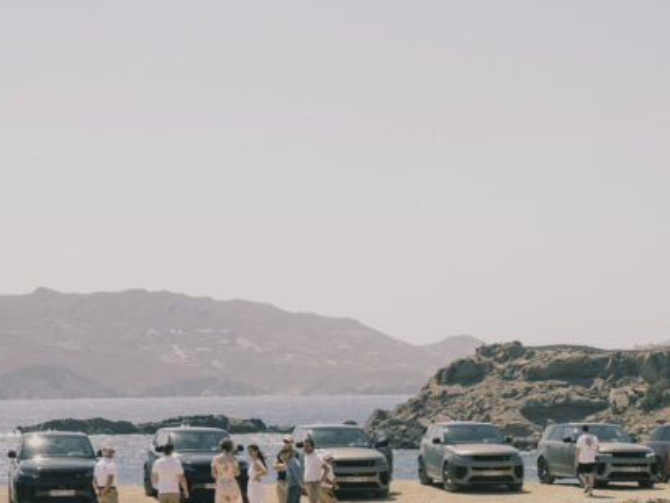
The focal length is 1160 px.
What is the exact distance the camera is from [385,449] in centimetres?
3097

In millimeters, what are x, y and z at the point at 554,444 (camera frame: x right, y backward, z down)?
(6301, -32683, 5568)

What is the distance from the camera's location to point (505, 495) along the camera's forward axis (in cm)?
2973

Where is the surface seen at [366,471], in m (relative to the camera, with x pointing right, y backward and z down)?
(0.81, -29.47, 5.65)

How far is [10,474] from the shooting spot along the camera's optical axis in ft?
97.3

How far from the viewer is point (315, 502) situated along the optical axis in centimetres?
2308

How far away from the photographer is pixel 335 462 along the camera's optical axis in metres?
29.4

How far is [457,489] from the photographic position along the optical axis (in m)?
31.0

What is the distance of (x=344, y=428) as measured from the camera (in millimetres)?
31854

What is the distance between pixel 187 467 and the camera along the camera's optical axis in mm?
29167

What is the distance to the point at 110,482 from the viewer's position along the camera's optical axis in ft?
74.3

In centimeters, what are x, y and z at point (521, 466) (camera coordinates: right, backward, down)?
(504, -3078, 582)
